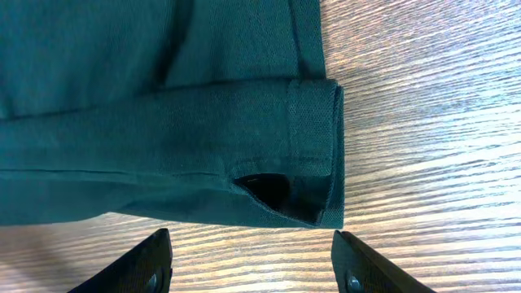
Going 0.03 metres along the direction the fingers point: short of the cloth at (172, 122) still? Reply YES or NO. YES
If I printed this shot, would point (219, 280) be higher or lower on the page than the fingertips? In the shot, point (219, 280) appears lower than the fingertips.
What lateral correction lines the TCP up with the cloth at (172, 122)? Just about 0.046 metres to the left.
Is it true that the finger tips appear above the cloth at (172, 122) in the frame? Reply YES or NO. NO.
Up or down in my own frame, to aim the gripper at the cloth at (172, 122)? You'd move up.
